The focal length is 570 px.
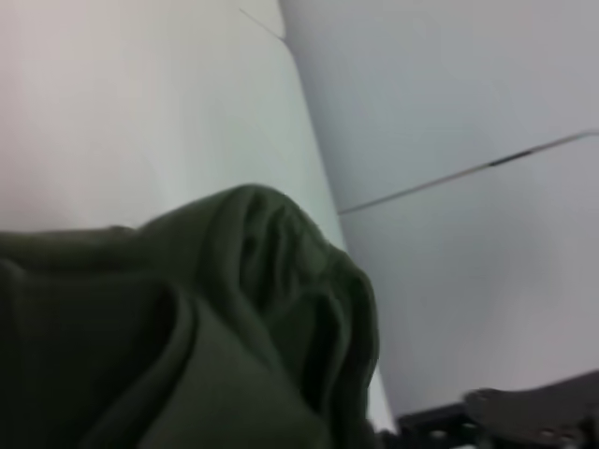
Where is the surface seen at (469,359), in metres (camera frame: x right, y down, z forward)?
(0.185, 0.138, 0.602)

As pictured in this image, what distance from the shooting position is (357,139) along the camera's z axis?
63.7 centimetres

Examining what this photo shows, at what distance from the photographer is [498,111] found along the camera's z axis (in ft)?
1.889

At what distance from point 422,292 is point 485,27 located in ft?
0.915

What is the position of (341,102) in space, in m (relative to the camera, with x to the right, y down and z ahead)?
(0.054, -0.142, 0.643)

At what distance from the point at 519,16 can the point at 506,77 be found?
59 millimetres

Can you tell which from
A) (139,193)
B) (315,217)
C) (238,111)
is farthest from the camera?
(315,217)

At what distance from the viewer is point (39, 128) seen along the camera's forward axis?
0.269 metres

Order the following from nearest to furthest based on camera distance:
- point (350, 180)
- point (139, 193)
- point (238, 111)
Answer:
1. point (139, 193)
2. point (238, 111)
3. point (350, 180)

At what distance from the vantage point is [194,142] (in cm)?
39.0

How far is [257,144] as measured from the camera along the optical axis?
48.3cm

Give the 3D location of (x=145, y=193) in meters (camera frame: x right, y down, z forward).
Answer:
(-0.084, -0.020, 0.326)

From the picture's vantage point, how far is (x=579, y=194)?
0.550 m

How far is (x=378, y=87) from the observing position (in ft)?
2.052

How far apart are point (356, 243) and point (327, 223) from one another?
82mm

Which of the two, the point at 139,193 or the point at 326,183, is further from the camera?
the point at 326,183

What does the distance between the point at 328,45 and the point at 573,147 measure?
0.280m

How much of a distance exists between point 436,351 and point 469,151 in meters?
0.215

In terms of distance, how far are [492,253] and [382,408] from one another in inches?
7.55

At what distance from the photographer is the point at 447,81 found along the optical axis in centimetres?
59.5

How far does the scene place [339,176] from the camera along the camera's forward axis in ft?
2.124

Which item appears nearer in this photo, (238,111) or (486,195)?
(238,111)

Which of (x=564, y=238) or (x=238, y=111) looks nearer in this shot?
(x=238, y=111)
